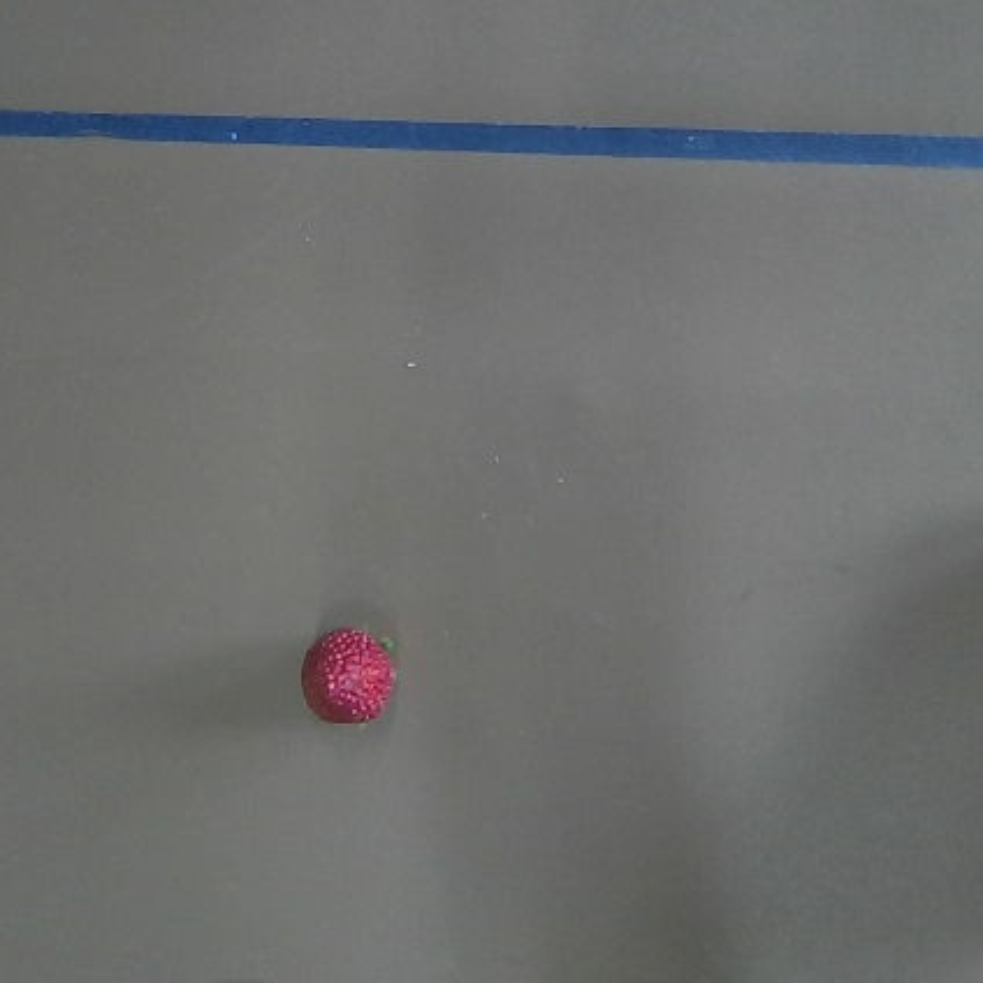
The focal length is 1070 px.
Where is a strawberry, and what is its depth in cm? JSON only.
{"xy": [348, 675], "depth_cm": 35.5}
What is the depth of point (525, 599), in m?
0.37
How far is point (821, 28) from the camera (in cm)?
35.5
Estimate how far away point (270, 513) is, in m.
0.39
